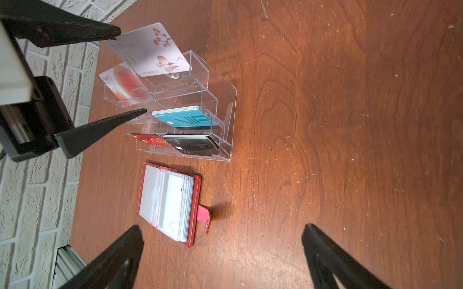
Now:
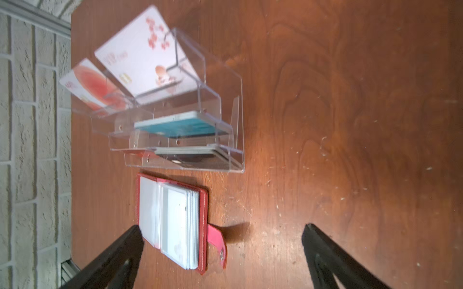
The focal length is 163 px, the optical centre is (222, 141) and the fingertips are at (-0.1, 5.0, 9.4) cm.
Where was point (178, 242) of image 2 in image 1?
[172, 218]
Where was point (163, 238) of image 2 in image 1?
[160, 216]
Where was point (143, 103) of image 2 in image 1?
[160, 99]
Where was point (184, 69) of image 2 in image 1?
[193, 77]
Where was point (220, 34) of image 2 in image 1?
[222, 57]
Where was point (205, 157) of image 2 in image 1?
[202, 143]
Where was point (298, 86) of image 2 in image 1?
[273, 99]
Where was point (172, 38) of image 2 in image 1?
[185, 55]
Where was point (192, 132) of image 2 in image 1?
[194, 123]
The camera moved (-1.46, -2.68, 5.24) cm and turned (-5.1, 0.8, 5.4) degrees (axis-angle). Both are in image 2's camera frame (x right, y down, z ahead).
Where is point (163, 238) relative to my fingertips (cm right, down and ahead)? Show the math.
Same point in image 1: (160, 216)
Lens distortion: small
Corrected for the turn = (160, 216) rotated by (5.1, -0.8, -5.4) degrees = (166, 205)
Shift in y = 205 − 238 = -33 px
Pixels from centre = 205 − 141 = 64 px
Depth = (focal length × move down − pixels from centre × move ahead) ÷ shift = (163 × (-2.68) − 64 × 5.24) ÷ (-33) = (-436.84 − 335.36) ÷ (-33) = -772.2 ÷ (-33) = 23.4 cm
Right of the camera ≈ -8.4 cm
Down from the camera ≈ 13.1 cm
Offset = (right, down, depth) − fingertips = (-8.4, 13.1, 23.4) − (-0.1, 5.0, 9.4) = (-8.3, 8.1, 14.0) cm
Is that point where the fingertips would close? no
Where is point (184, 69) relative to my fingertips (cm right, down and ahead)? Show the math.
Same point in image 1: (193, 77)
Lens distortion: small
Corrected for the turn = (193, 77) rotated by (5.1, -0.8, -5.4) degrees = (183, 63)
Shift in y = 63 − 69 = -6 px, too small to triangulate
Depth by eye ≈ 12.2 cm
Right of the camera ≈ -2.9 cm
Down from the camera ≈ -5.0 cm
Offset = (right, down, depth) − fingertips = (-2.9, -5.0, 12.2) − (-0.1, 5.0, 9.4) = (-2.8, -10.0, 2.8) cm
Is that point where the fingertips would close? no
